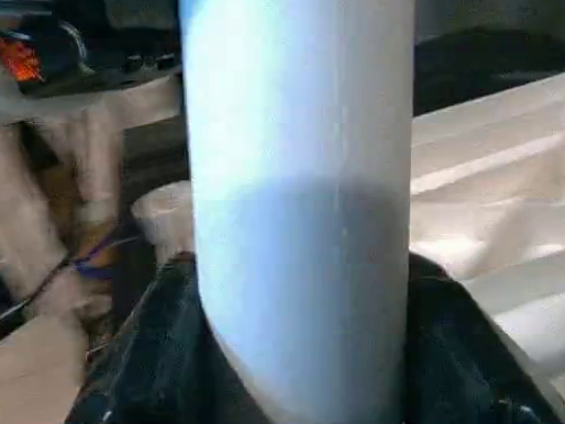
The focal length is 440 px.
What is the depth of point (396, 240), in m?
0.079
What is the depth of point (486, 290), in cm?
27.2
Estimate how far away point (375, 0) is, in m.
0.068
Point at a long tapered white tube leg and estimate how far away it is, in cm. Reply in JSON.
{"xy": [299, 49], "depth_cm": 6.8}
